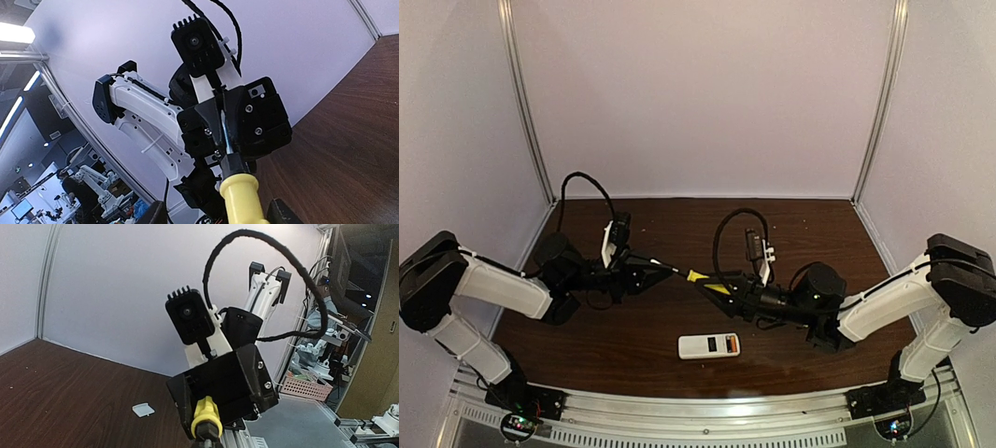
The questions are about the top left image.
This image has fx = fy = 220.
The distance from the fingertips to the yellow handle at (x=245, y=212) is 1.6 centimeters.
